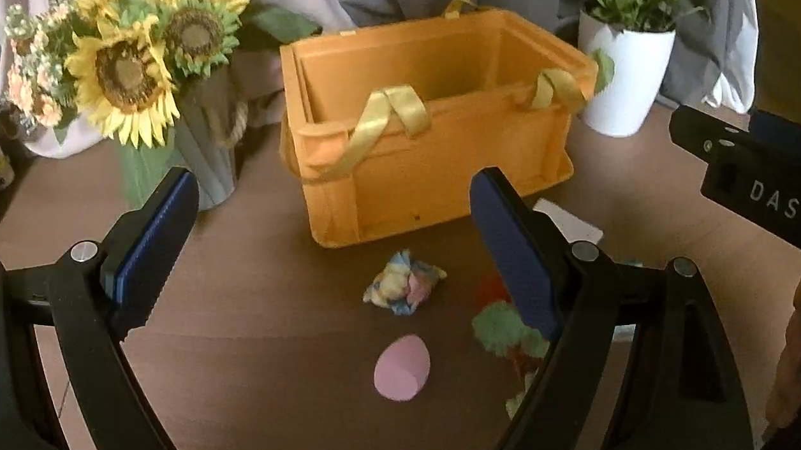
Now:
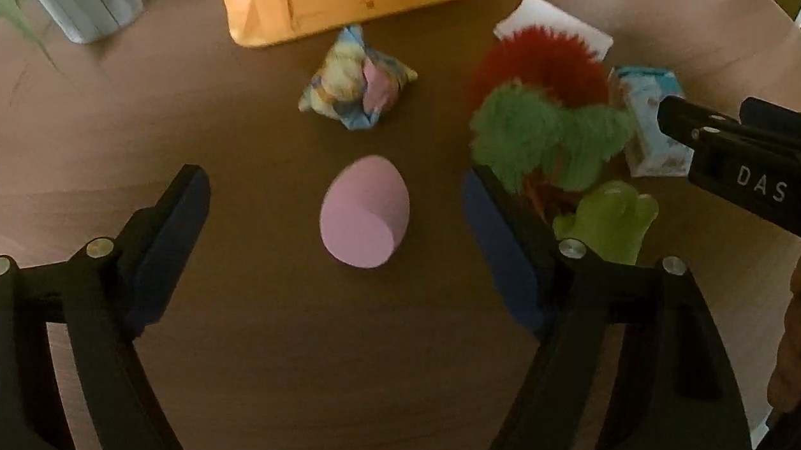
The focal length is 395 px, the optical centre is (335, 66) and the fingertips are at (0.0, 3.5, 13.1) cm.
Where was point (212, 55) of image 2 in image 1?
[295, 246]
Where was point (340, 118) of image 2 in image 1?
[391, 307]
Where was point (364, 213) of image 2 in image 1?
[402, 373]
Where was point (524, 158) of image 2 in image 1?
[507, 341]
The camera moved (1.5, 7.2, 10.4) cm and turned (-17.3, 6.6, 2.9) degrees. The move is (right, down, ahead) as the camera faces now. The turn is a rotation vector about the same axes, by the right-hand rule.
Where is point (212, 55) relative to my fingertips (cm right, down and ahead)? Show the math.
Match in image 1: (295, 246)
Lens distortion: too large to triangulate
Estimated depth: about 27.4 cm
Right of the camera: about -8.8 cm
Down from the camera: about -0.8 cm
Offset = (right, down, depth) - fingertips = (-8.8, -0.8, 27.4) - (0.0, 3.5, 13.1) = (-8.8, -4.3, 14.3) cm
If I closed now, would that point be between the fingertips? no
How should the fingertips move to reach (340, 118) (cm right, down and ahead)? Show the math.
Match in image 1: (391, 307)
Lens distortion: too large to triangulate
Estimated depth: about 21.0 cm
Right of the camera = (x - centre x) * depth / focal length = (340 - 335) * 21.0 / 395 = 0.3 cm
Down from the camera = (y - centre y) * depth / focal length = (118 - 66) * 21.0 / 395 = 2.8 cm
Offset = (right, down, depth) - fingertips = (0.3, 2.8, 21.0) - (0.0, 3.5, 13.1) = (0.3, -0.7, 7.9) cm
If I closed now, would that point be between the fingertips? no
